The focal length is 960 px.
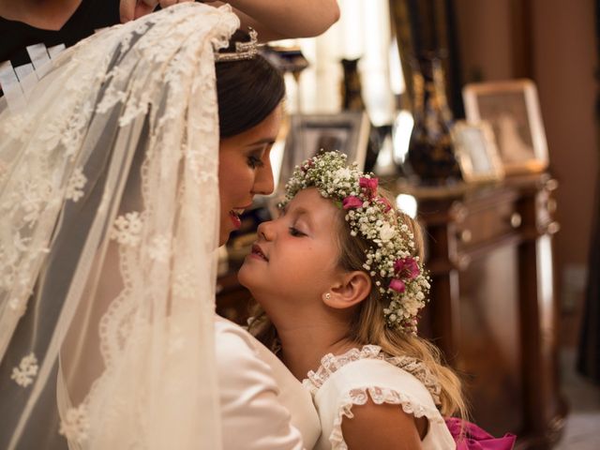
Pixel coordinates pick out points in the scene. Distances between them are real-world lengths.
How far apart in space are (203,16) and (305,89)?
3.07 meters

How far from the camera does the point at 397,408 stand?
5.25ft

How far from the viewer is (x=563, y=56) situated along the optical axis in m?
5.27

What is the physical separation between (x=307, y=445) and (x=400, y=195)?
196 cm

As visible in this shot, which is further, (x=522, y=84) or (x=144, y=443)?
(x=522, y=84)

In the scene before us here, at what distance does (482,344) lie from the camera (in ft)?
12.0

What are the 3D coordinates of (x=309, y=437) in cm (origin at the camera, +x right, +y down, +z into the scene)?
(2, 34, 155)

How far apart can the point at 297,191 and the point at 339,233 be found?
154mm

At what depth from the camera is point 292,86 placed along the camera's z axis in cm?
434

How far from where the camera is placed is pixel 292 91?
4293mm

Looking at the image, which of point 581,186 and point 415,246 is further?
point 581,186

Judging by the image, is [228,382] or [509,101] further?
[509,101]

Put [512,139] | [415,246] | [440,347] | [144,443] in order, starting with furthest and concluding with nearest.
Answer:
[512,139], [440,347], [415,246], [144,443]

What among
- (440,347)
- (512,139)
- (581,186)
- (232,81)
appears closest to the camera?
(232,81)

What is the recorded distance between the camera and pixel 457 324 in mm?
3379

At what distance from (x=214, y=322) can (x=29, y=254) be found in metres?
0.27

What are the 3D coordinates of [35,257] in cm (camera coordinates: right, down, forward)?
(-36, 4, 129)

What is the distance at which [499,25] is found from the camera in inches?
211

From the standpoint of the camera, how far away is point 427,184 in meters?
3.71

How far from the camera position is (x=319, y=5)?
1896 millimetres

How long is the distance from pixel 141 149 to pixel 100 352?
28 cm

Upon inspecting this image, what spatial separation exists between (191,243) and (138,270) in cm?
8

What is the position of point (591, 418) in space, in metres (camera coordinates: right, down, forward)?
(1.35, 0.90, 4.48)
